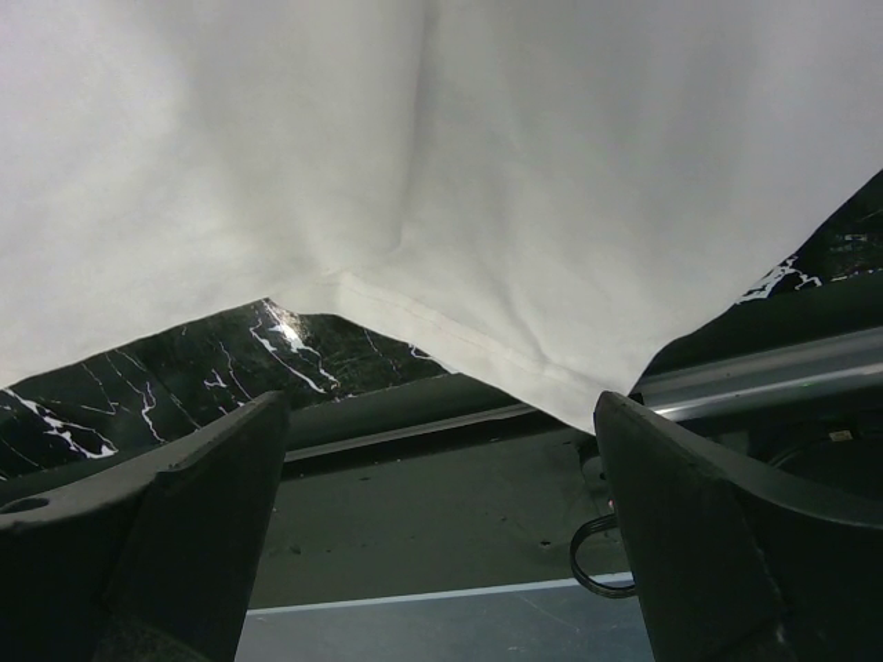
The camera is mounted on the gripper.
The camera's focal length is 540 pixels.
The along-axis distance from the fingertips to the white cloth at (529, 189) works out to 7 centimetres.
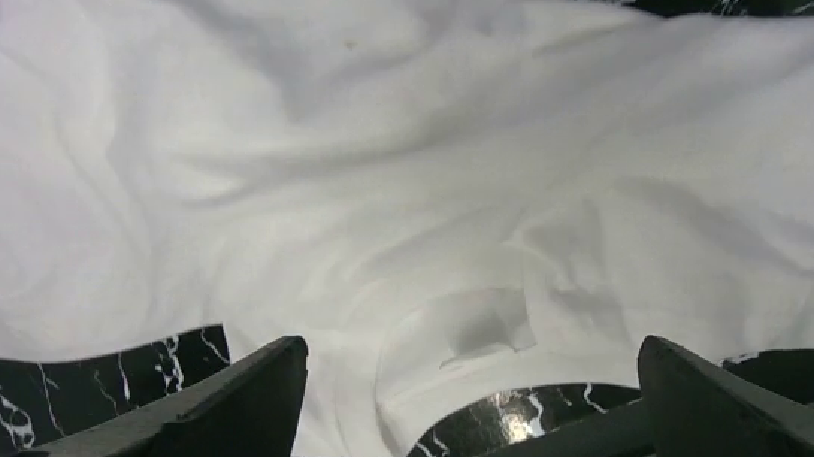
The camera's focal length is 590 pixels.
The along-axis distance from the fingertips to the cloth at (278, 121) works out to 15 centimetres.
